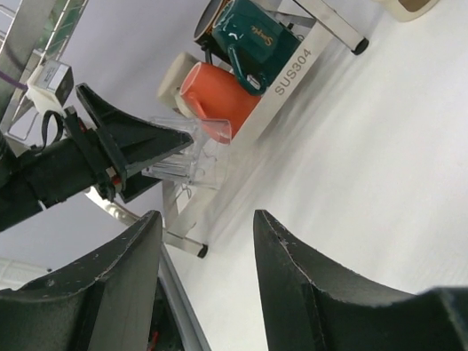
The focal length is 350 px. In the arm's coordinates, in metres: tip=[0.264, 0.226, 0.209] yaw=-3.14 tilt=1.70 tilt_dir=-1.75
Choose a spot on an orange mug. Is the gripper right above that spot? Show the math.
Orange mug: pixel (210, 91)
Where the gripper would land: (453, 346)
Offset right in the picture: about -0.082 m
Offset up in the picture: about 0.350 m
Picture right, in the arm's axes = (cos(yaw), sin(yaw)) = (cos(-3.14), sin(-3.14)) = (-1.000, -0.002)
Picture up, in the arm's axes = (-sin(yaw), cos(yaw)) = (0.002, -1.000)
Move = offset right * picture right + offset up * picture up = -0.082 * (-1.000, -0.002) + 0.350 * (0.002, -1.000) = (0.083, -0.350) m
New position = tip + move = (0.264, 0.226) + (0.083, -0.350) = (0.347, -0.124) m
Length of the move = sqrt(0.083^2 + (-0.350)^2) = 0.360 m
Lined up (within 0.02 m)? 0.360 >= 0.02, so no
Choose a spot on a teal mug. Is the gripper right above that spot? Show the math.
Teal mug: pixel (257, 43)
Where the gripper would land: (453, 346)
Offset right in the picture: about 0.007 m (measured parallel to the ground, though from here the point appears left of the landing spot)
Offset up in the picture: about 0.361 m
Picture right, in the arm's axes = (cos(yaw), sin(yaw)) = (cos(-3.14), sin(-3.14)) = (-1.000, -0.002)
Picture up, in the arm's axes = (-sin(yaw), cos(yaw)) = (0.002, -1.000)
Move = offset right * picture right + offset up * picture up = 0.007 * (-1.000, -0.002) + 0.361 * (0.002, -1.000) = (-0.006, -0.361) m
New position = tip + move = (0.264, 0.226) + (-0.006, -0.361) = (0.258, -0.135) m
Length of the move = sqrt((-0.006)^2 + (-0.361)^2) = 0.361 m
Lined up (within 0.02 m)? 0.361 >= 0.02, so no
